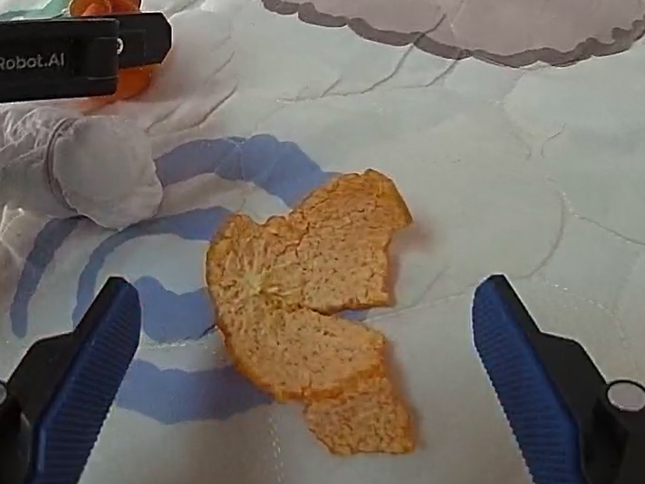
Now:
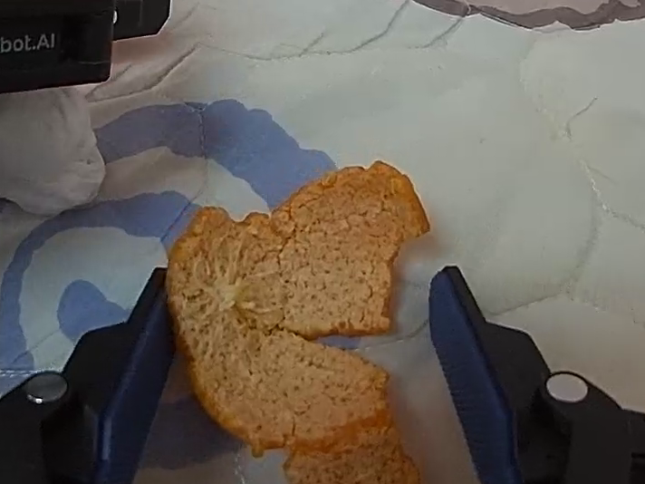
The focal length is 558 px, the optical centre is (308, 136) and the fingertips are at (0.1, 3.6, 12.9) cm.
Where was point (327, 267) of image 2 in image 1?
[336, 255]
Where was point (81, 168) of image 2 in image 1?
[144, 190]
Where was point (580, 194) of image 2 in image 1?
[550, 200]
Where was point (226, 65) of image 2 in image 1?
[261, 105]
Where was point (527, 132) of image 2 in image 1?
[506, 153]
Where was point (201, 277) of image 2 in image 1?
[233, 271]
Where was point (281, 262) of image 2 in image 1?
[298, 254]
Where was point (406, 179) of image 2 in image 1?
[391, 182]
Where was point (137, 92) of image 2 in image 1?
[187, 128]
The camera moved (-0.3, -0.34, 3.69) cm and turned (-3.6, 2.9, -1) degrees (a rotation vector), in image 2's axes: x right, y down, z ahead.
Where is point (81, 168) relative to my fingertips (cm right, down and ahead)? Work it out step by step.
Same point in image 1: (144, 190)
Lens distortion: too large to triangulate
Estimated depth: about 14.1 cm
Right of the camera: about -6.1 cm
Down from the camera: about 0.8 cm
From the fingertips = (right, down, depth) - fingertips = (-6.1, 0.8, 14.1) - (0.1, 3.6, 12.9) = (-6.2, -2.8, 1.2) cm
Between the fingers? no
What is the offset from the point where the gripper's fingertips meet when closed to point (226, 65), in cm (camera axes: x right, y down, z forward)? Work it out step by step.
Same point in image 1: (261, 105)
Lens distortion: small
With the camera's turn undone = (261, 105) rotated by (3.6, -2.9, 1) degrees = (233, 68)
Disparity in x = 233 - 226 = 7 px, too small to triangulate
Estimated depth: about 17.9 cm
Right of the camera = (x - centre x) * depth / focal length = (226 - 308) * 17.9 / 558 = -2.6 cm
Down from the camera = (y - centre y) * depth / focal length = (65 - 136) * 17.9 / 558 = -2.3 cm
From the fingertips = (right, down, depth) - fingertips = (-2.6, -2.3, 17.9) - (0.1, 3.6, 12.9) = (-2.7, -5.9, 5.0) cm
Between the fingers? no
